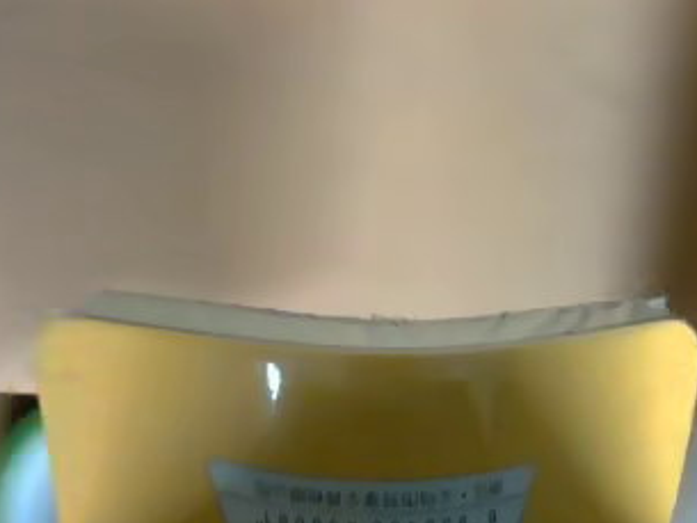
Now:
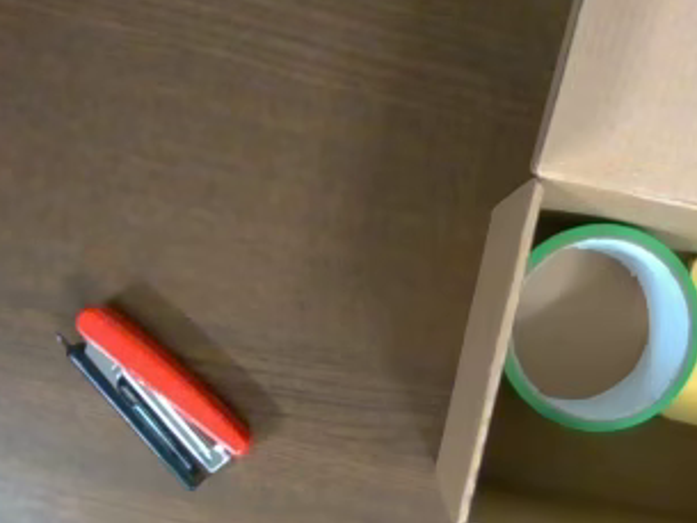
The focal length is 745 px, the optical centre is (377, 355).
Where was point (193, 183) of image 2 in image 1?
out of view
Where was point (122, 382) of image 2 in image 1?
out of view
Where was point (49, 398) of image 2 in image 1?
out of view
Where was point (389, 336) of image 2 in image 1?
out of view
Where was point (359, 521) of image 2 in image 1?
out of view
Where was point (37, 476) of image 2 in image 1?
out of view
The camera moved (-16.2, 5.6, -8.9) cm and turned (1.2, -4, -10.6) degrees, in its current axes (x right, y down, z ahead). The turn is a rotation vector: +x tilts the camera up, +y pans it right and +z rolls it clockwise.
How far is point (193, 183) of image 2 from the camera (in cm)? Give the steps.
In image 1: out of view, so can't triangulate
Depth by eye ≈ 37.0 cm
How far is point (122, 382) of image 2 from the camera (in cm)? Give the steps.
In image 1: out of view, so can't triangulate
Depth by eye ≈ 36.1 cm
